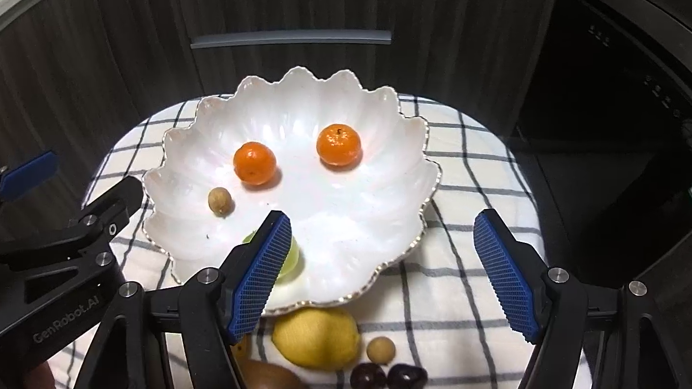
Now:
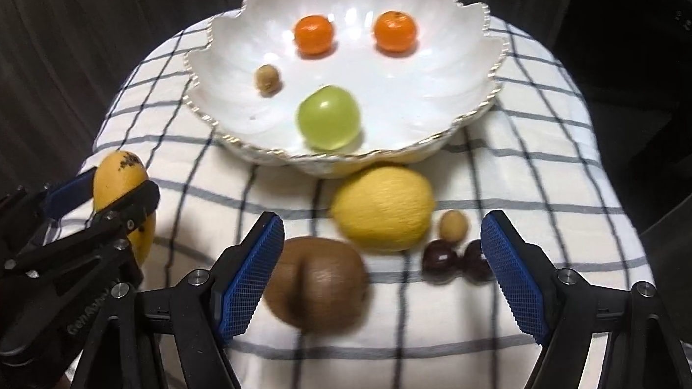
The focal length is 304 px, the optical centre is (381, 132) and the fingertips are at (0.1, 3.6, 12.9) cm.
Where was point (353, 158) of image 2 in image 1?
[283, 309]
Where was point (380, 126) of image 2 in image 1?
[320, 255]
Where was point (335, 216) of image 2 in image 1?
[275, 343]
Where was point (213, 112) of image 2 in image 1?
[169, 241]
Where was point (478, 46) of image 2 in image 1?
[417, 166]
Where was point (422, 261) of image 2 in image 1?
[352, 378]
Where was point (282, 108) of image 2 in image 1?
[234, 230]
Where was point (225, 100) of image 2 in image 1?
[181, 220]
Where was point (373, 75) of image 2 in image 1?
[316, 195]
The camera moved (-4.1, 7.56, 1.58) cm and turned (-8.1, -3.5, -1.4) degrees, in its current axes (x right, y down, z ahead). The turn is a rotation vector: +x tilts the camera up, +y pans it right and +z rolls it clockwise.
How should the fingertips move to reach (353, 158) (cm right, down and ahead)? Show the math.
Same point in image 1: (283, 309)
Lens distortion: too large to triangulate
Depth: about 16.6 cm
Right of the camera = (x - centre x) * depth / focal length = (353 - 381) * 16.6 / 304 = -1.5 cm
Down from the camera = (y - centre y) * depth / focal length = (158 - 132) * 16.6 / 304 = 1.4 cm
Offset = (right, down, depth) - fingertips = (-1.5, 1.4, 16.6) - (0.1, 3.6, 12.9) = (-1.6, -2.2, 3.7) cm
If I closed now, would that point be between the fingertips? no
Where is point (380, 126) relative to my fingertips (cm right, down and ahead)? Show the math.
Same point in image 1: (320, 255)
Lens distortion: too large to triangulate
Depth: about 25.8 cm
Right of the camera = (x - centre x) * depth / focal length = (380 - 381) * 25.8 / 304 = -0.1 cm
Down from the camera = (y - centre y) * depth / focal length = (126 - 132) * 25.8 / 304 = -0.5 cm
Offset = (right, down, depth) - fingertips = (-0.1, -0.5, 25.8) - (0.1, 3.6, 12.9) = (-0.2, -4.1, 12.9) cm
If I closed now, would that point be between the fingertips? no
